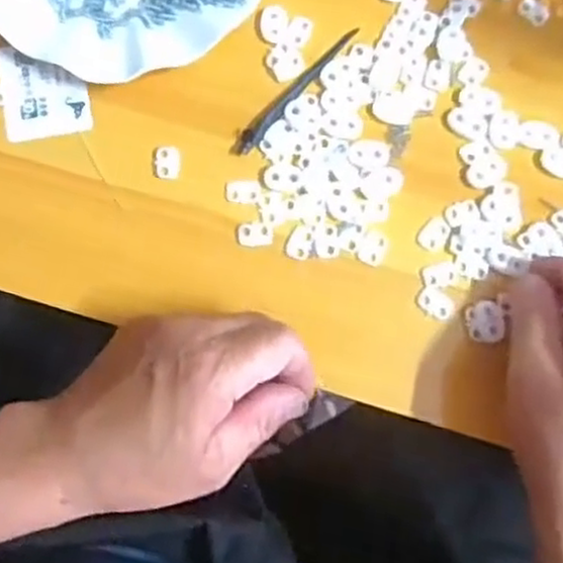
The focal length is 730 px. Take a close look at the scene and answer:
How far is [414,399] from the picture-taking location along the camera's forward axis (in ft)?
1.36

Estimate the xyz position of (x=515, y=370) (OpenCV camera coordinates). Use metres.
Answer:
(0.111, 0.041, 0.380)

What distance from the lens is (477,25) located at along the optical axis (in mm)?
443

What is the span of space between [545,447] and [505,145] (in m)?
0.17

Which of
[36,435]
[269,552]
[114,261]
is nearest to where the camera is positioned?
[36,435]

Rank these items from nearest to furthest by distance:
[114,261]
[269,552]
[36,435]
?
[36,435], [114,261], [269,552]

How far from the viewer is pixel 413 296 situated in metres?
0.42

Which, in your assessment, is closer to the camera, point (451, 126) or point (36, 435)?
point (36, 435)

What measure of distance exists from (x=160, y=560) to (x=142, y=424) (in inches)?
5.63

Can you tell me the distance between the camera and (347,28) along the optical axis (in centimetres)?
43.0

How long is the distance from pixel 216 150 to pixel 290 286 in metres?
0.09

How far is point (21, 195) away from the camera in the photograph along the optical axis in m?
0.39

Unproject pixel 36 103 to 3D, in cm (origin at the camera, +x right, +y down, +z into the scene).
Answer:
(-14.2, -10.3, 40.1)

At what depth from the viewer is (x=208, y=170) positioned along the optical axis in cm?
41.0

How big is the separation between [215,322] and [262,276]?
0.07 m

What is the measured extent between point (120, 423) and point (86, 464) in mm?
24

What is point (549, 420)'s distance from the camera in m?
0.36

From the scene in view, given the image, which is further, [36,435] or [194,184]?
[194,184]

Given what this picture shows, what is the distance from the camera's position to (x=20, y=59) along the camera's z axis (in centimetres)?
40.3

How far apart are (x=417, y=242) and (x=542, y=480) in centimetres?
13.4

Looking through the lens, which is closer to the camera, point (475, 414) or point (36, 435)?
point (36, 435)

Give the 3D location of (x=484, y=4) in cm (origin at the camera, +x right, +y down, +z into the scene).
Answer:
(12.0, -16.6, 44.3)

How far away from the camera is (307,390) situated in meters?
0.36
